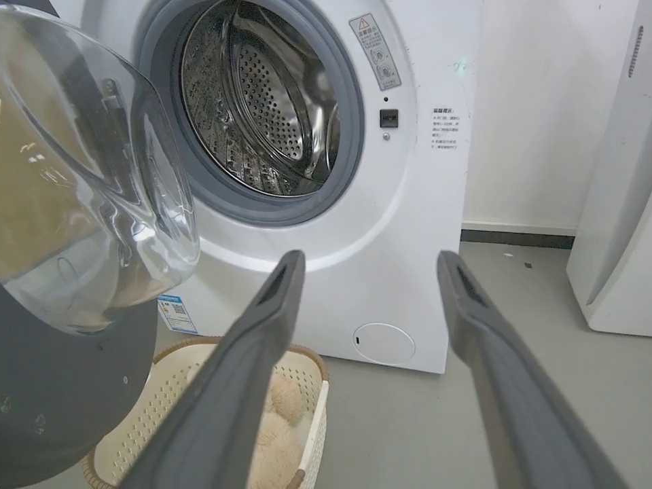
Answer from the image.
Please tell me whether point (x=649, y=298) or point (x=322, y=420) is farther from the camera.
point (x=649, y=298)

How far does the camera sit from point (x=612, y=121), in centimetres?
55.9 cm

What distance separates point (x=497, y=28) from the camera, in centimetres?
68.3 cm

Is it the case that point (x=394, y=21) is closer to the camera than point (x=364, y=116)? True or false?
true

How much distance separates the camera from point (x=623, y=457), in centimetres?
44.9 cm

